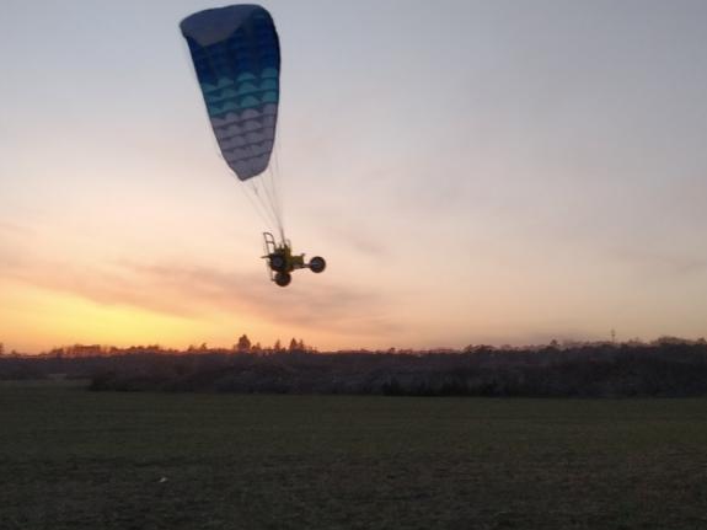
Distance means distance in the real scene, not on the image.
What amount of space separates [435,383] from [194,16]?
59.9 meters

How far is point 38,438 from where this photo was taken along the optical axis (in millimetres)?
31483

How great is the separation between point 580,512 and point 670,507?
181cm

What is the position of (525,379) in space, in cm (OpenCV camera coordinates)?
(1503, 988, 7476)

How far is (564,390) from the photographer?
70355 millimetres

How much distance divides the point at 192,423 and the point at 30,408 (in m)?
17.5

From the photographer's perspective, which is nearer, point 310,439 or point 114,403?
point 310,439

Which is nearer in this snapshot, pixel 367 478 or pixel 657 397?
pixel 367 478

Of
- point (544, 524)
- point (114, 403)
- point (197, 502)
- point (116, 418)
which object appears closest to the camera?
point (544, 524)

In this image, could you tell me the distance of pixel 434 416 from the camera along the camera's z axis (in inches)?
1718

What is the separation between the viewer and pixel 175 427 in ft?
120

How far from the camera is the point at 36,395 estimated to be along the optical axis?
74857 mm

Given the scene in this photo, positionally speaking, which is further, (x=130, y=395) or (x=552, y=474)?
(x=130, y=395)

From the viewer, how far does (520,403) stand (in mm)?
58144

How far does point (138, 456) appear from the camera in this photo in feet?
83.0

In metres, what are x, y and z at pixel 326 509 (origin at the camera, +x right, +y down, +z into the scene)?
(-0.48, 4.55, 16.51)

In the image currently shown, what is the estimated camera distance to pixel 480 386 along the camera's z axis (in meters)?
73.3

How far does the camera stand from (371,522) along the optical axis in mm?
15313

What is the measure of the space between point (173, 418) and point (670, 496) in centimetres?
2939

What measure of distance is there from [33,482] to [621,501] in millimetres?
12944

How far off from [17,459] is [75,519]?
9899 mm

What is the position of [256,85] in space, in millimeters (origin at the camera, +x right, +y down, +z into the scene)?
(-2169, -4053, 19317)

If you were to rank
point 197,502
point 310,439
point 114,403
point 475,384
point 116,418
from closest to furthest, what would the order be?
1. point 197,502
2. point 310,439
3. point 116,418
4. point 114,403
5. point 475,384
